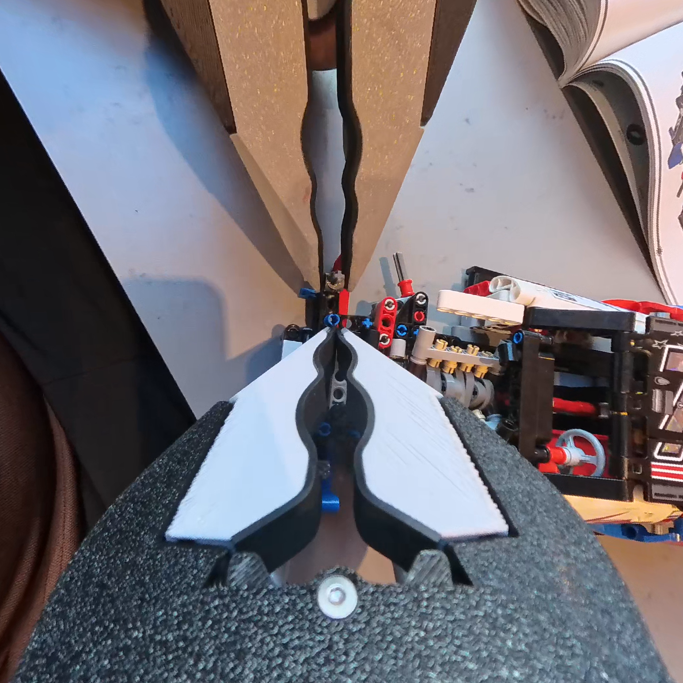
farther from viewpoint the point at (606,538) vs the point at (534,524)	the point at (606,538)
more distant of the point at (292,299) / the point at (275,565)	the point at (292,299)
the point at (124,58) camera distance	0.176 m
